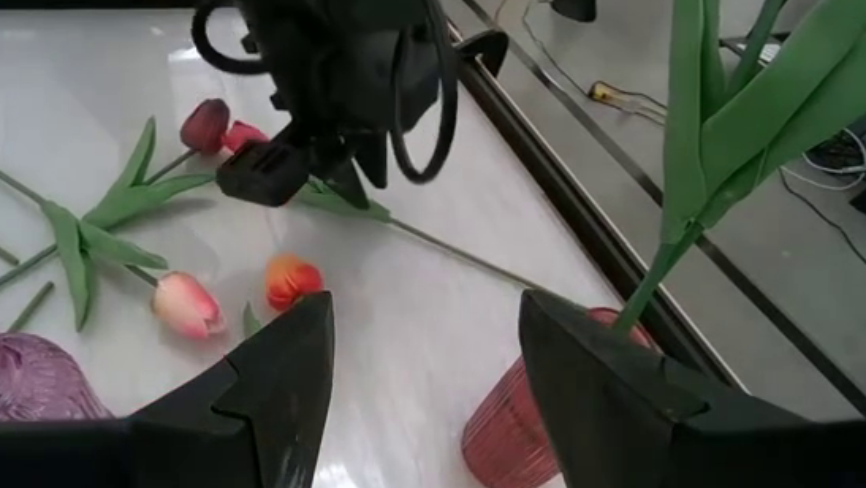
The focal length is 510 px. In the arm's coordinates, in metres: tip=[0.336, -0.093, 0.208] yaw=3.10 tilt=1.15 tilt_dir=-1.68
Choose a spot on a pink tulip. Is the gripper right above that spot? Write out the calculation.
Pink tulip: at (186, 306)
Going straight down, the gripper lands: below the picture
Error right in the picture ≈ -0.098 m
Error up in the picture ≈ 0.112 m
Picture right, in the arm's axes = (cos(yaw), sin(yaw)) = (cos(3.10), sin(3.10)) = (-0.999, 0.042)
Picture up, in the arm's axes = (-sin(yaw), cos(yaw)) = (-0.042, -0.999)
Move = error right · picture right + error up · picture up = -0.098 · (-0.999, 0.042) + 0.112 · (-0.042, -0.999) = (0.093, -0.116) m
New position = tip + move = (0.336, -0.093) + (0.093, -0.116) = (0.429, -0.209) m
Length of the move = √(0.093² + (-0.116)²) = 0.149 m
Lined up (within 0.02 m)? 0.149 ≥ 0.02, so no
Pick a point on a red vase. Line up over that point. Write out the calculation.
Red vase: at (508, 453)
Going straight down, the gripper lands: below the picture
Error right in the picture ≈ 0.080 m
Error up in the picture ≈ 0.037 m
Picture right, in the arm's axes = (cos(yaw), sin(yaw)) = (cos(3.10), sin(3.10)) = (-0.999, 0.042)
Picture up, in the arm's axes = (-sin(yaw), cos(yaw)) = (-0.042, -0.999)
Move = error right · picture right + error up · picture up = 0.080 · (-0.999, 0.042) + 0.037 · (-0.042, -0.999) = (-0.081, -0.034) m
New position = tip + move = (0.336, -0.093) + (-0.081, -0.034) = (0.255, -0.127) m
Length of the move = √((-0.081)² + (-0.034)²) = 0.088 m
Lined up before the move (within 0.02 m)? 0.088 ≥ 0.02, so no
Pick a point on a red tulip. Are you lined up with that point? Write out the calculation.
Red tulip: at (203, 130)
Going straight down, the gripper lands: below the picture
Error right in the picture ≈ -0.125 m
Error up in the picture ≈ 0.268 m
Picture right, in the arm's axes = (cos(yaw), sin(yaw)) = (cos(3.10), sin(3.10)) = (-0.999, 0.042)
Picture up, in the arm's axes = (-sin(yaw), cos(yaw)) = (-0.042, -0.999)
Move = error right · picture right + error up · picture up = -0.125 · (-0.999, 0.042) + 0.268 · (-0.042, -0.999) = (0.114, -0.273) m
New position = tip + move = (0.336, -0.093) + (0.114, -0.273) = (0.450, -0.366) m
Length of the move = √(0.114² + (-0.273)²) = 0.296 m
Lined up (within 0.02 m)? 0.296 ≥ 0.02, so no
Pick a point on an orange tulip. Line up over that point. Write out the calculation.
Orange tulip: at (295, 279)
Going straight down, the gripper lands: below the picture
Error right in the picture ≈ -0.039 m
Error up in the picture ≈ 0.142 m
Picture right, in the arm's axes = (cos(yaw), sin(yaw)) = (cos(3.10), sin(3.10)) = (-0.999, 0.042)
Picture up, in the arm's axes = (-sin(yaw), cos(yaw)) = (-0.042, -0.999)
Move = error right · picture right + error up · picture up = -0.039 · (-0.999, 0.042) + 0.142 · (-0.042, -0.999) = (0.033, -0.143) m
New position = tip + move = (0.336, -0.093) + (0.033, -0.143) = (0.369, -0.236) m
Length of the move = √(0.033² + (-0.143)²) = 0.147 m
Lined up before the move (within 0.02 m)? 0.147 ≥ 0.02, so no
